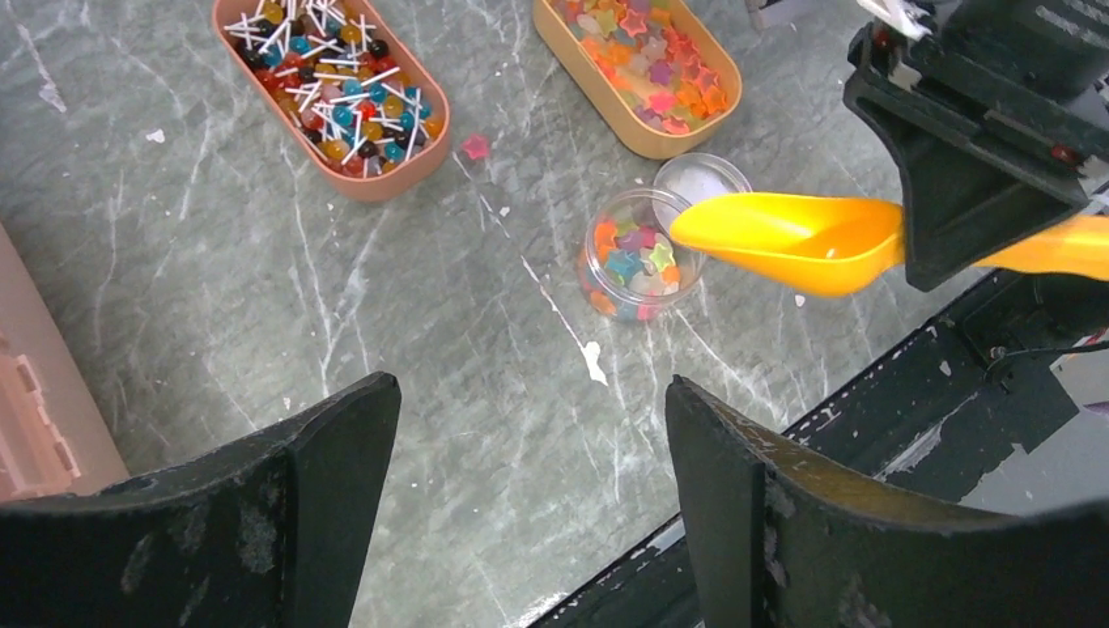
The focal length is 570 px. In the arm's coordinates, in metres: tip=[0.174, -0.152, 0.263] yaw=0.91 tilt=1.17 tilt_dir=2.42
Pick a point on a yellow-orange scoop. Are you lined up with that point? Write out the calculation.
Yellow-orange scoop: at (818, 242)
Going straight down, the gripper lands at: (486, 441)
Offset right in the image ≈ 0.162 m
Offset up in the image ≈ 0.097 m
Image right, in the arm's axes = (cos(yaw), sin(yaw)) = (cos(0.91), sin(0.91)) = (0.614, 0.790)
Image up, in the arm's axes = (-sin(yaw), cos(yaw)) = (-0.790, 0.614)
Move = offset right * image right + offset up * image up = 0.162 * (0.614, 0.790) + 0.097 * (-0.790, 0.614) = (0.023, 0.188) m
Target = tip + move = (0.174, -0.152) + (0.023, 0.188) = (0.197, 0.036) m
Length of the move = sqrt(0.023^2 + 0.188^2) = 0.189 m
Lined up (within 0.02 m)? 0.189 >= 0.02, so no
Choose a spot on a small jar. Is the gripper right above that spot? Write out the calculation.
Small jar: at (637, 271)
Going straight down, the gripper lands at: (486, 441)
Offset right in the image ≈ 0.105 m
Offset up in the image ≈ 0.124 m
Image right, in the arm's axes = (cos(yaw), sin(yaw)) = (cos(0.91), sin(0.91)) = (0.614, 0.790)
Image up, in the arm's axes = (-sin(yaw), cos(yaw)) = (-0.790, 0.614)
Move = offset right * image right + offset up * image up = 0.105 * (0.614, 0.790) + 0.124 * (-0.790, 0.614) = (-0.033, 0.159) m
Target = tip + move = (0.174, -0.152) + (-0.033, 0.159) = (0.141, 0.007) m
Length of the move = sqrt((-0.033)^2 + 0.159^2) = 0.162 m
Lined up (within 0.02 m)? 0.162 >= 0.02, so no
